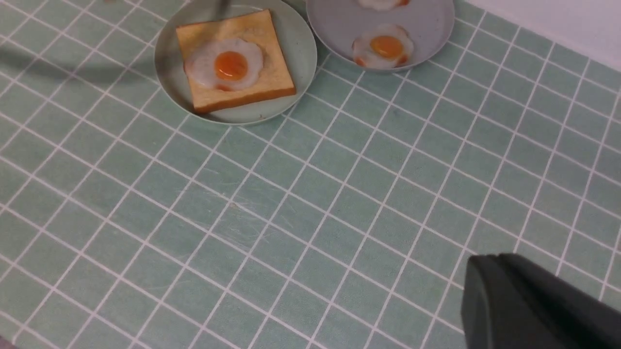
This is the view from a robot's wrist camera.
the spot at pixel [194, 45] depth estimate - 518mm
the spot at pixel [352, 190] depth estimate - 490mm
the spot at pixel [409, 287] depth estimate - 452mm
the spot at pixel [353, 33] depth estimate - 561mm
